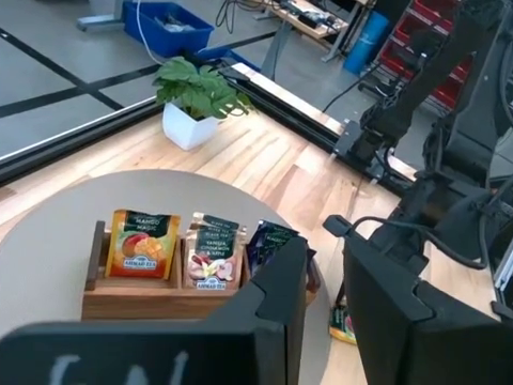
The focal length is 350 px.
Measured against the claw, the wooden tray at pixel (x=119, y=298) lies left.
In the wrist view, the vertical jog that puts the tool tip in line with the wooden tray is 14.3cm down.
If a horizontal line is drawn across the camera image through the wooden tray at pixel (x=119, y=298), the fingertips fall above it.
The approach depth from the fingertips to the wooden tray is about 16.9cm.
